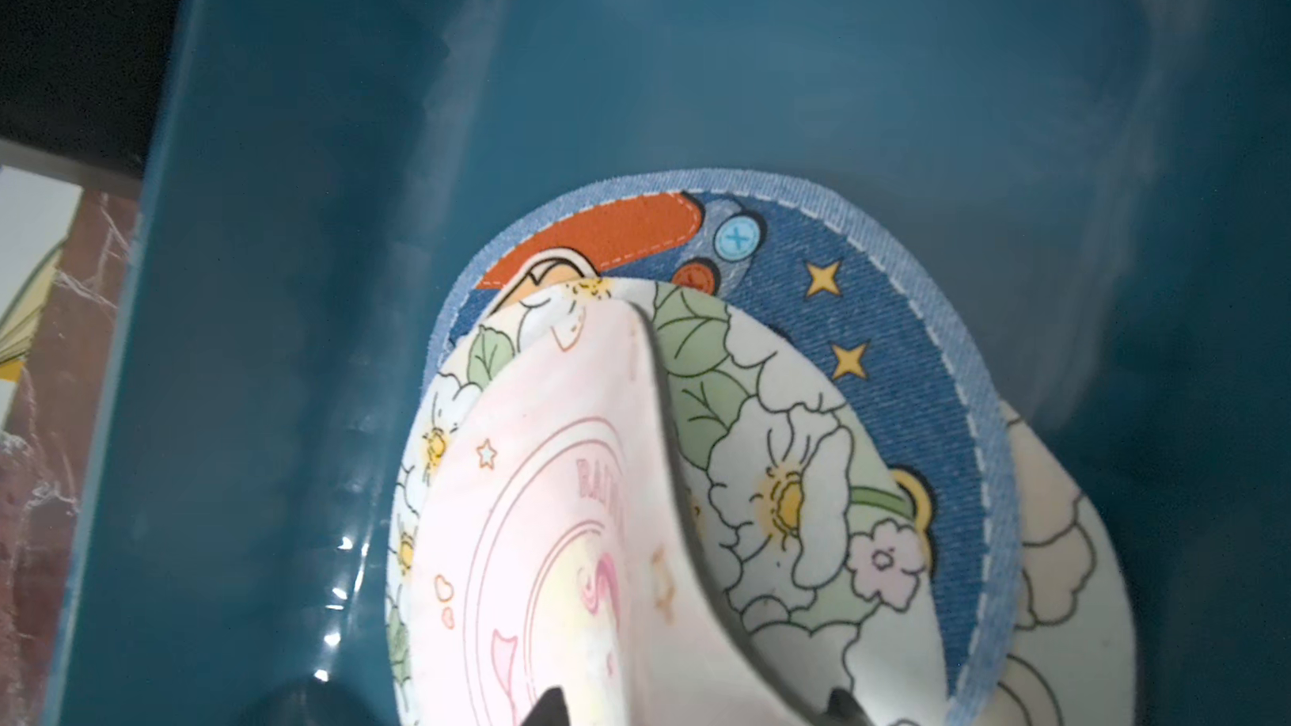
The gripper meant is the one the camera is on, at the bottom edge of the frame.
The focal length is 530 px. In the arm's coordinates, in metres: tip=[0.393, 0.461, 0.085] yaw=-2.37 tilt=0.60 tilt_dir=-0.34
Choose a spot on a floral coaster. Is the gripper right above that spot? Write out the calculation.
Floral coaster: at (782, 471)
Going straight down, the gripper lands at: (735, 646)
Error right in the picture ≈ 0.011 m
Error up in the picture ≈ 0.039 m
Picture right, in the arm's axes = (cos(yaw), sin(yaw)) = (cos(-2.37), sin(-2.37)) = (-0.717, -0.697)
Picture up, in the arm's axes = (-sin(yaw), cos(yaw)) = (0.697, -0.717)
Move = error right · picture right + error up · picture up = 0.011 · (-0.717, -0.697) + 0.039 · (0.697, -0.717) = (0.019, -0.036) m
New position = tip + move = (0.393, 0.461) + (0.019, -0.036) = (0.412, 0.425) m
Distance to move = √(0.019² + (-0.036)²) = 0.041 m
Lined up (within 0.02 m)? 0.041 ≥ 0.02, so no
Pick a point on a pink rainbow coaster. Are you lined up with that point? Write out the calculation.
Pink rainbow coaster: at (536, 560)
Going straight down, the gripper lands at: (735, 646)
Error right in the picture ≈ -0.057 m
Error up in the picture ≈ 0.015 m
Picture right, in the arm's axes = (cos(yaw), sin(yaw)) = (cos(-2.37), sin(-2.37)) = (-0.717, -0.697)
Picture up, in the arm's axes = (-sin(yaw), cos(yaw)) = (0.697, -0.717)
Move = error right · picture right + error up · picture up = -0.057 · (-0.717, -0.697) + 0.015 · (0.697, -0.717) = (0.051, 0.029) m
New position = tip + move = (0.393, 0.461) + (0.051, 0.029) = (0.444, 0.490) m
Distance to move = √(0.051² + 0.029²) = 0.059 m
Lined up (within 0.02 m)? 0.059 ≥ 0.02, so no
